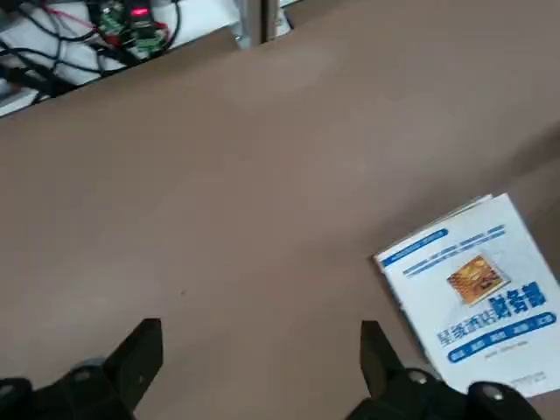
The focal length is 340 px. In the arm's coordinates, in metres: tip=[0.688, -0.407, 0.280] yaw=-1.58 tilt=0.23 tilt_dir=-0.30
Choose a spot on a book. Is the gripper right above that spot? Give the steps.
Book: at (472, 298)
Spot straight below the gripper: (264, 274)
Error right in the picture ≈ 0.260 m
Error up in the picture ≈ -0.033 m
Picture right, in the arm's axes = (cos(yaw), sin(yaw)) = (cos(-1.58), sin(-1.58)) = (-0.009, -1.000)
Picture up, in the arm's axes = (-sin(yaw), cos(yaw)) = (1.000, -0.009)
Move = error right * picture right + error up * picture up = 0.260 * (-0.009, -1.000) + (-0.033) * (1.000, -0.009) = (-0.035, -0.260) m
Target = tip + move = (0.688, -0.407) + (-0.035, -0.260) = (0.653, -0.667) m
Distance to move = sqrt((-0.035)^2 + (-0.260)^2) = 0.262 m
Lined up (within 0.02 m)? 0.262 >= 0.02, so no
